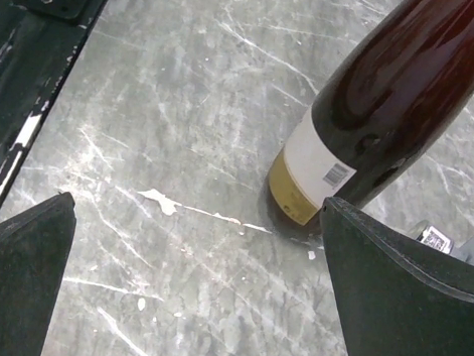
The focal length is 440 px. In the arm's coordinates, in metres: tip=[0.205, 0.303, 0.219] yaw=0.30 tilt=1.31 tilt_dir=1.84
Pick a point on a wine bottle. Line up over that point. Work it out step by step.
Wine bottle: at (398, 90)
Spot straight below the gripper: (177, 291)
Gap right in the picture ≈ 0.104 m
Gap up in the picture ≈ 0.077 m
Picture right, in the arm's axes = (cos(yaw), sin(yaw)) = (cos(0.30), sin(0.30)) = (0.955, 0.296)
Picture up, in the arm's axes = (-sin(yaw), cos(yaw)) = (-0.296, 0.955)
Move = gap right · picture right + gap up · picture up = 0.104 · (0.955, 0.296) + 0.077 · (-0.296, 0.955) = (0.077, 0.104) m
Goal = tip + move = (0.205, 0.303) + (0.077, 0.104) = (0.282, 0.407) m
Distance to move = √(0.077² + 0.104²) = 0.129 m
Lined up to begin with (within 0.02 m)? 0.129 ≥ 0.02, so no
